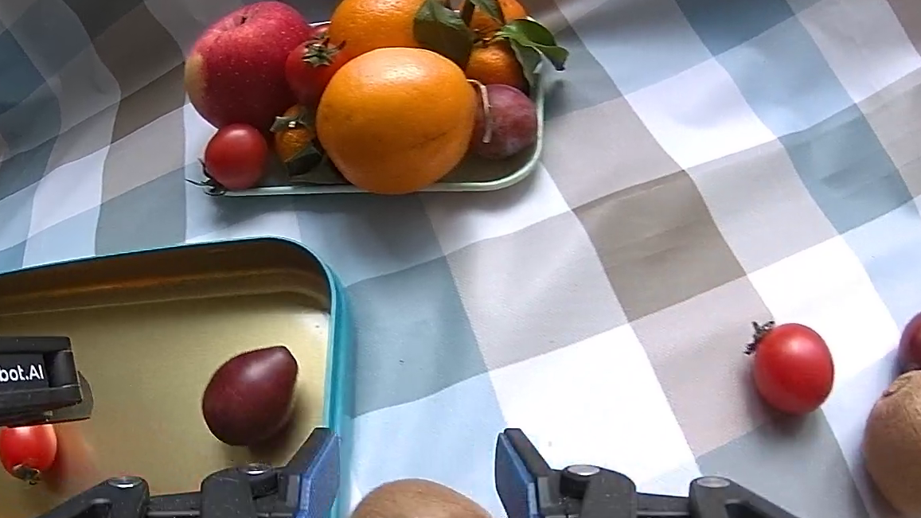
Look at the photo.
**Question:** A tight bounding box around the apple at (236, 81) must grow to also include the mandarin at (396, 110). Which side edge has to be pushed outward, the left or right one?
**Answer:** Right

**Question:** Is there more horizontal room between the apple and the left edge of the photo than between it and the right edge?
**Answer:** No

